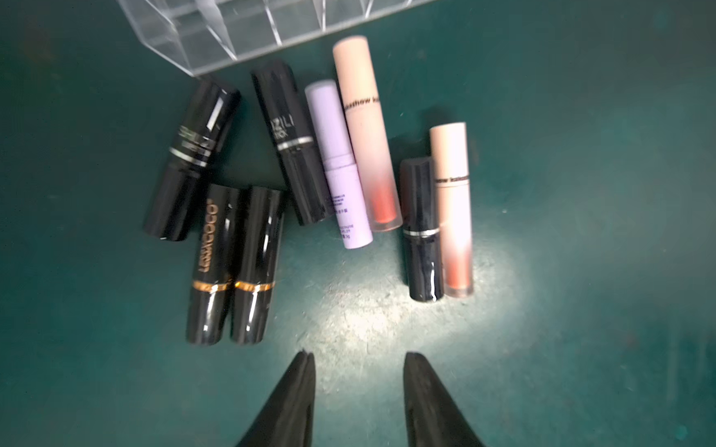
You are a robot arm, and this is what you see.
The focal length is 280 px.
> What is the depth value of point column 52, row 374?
15.5 cm
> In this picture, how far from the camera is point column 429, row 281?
15.5 cm
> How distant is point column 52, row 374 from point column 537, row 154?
30.4 cm
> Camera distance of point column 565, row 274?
18.7 cm
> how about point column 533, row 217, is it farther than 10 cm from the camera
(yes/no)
yes
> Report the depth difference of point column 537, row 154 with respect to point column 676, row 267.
-2.8 cm
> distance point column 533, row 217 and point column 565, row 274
4.7 cm
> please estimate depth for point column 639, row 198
18.4 cm
